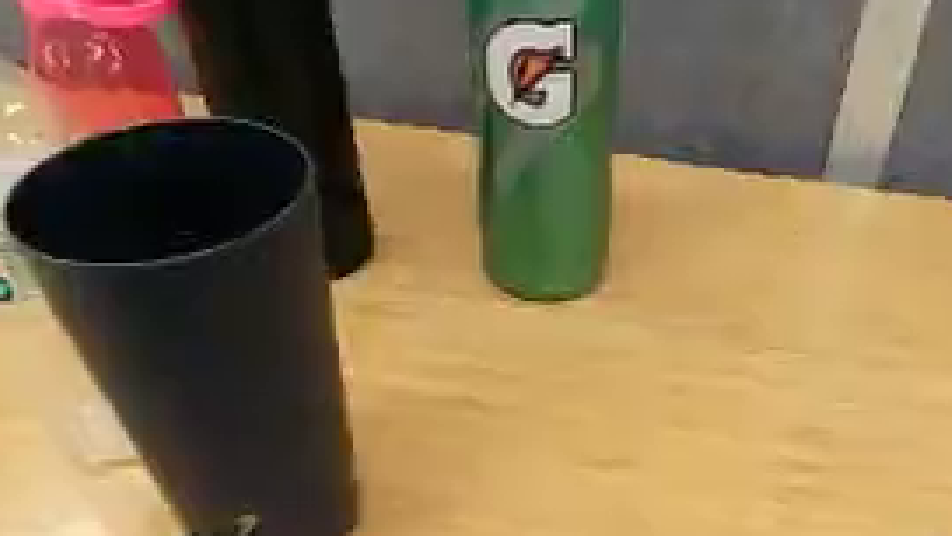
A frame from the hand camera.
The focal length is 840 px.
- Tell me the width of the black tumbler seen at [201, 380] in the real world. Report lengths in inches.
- 3.1 in
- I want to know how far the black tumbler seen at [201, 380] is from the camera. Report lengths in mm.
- 261 mm
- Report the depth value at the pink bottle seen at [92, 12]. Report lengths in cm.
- 40.3 cm
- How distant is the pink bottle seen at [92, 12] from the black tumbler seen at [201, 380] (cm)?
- 25.6 cm
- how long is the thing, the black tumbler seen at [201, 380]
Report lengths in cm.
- 17.0 cm
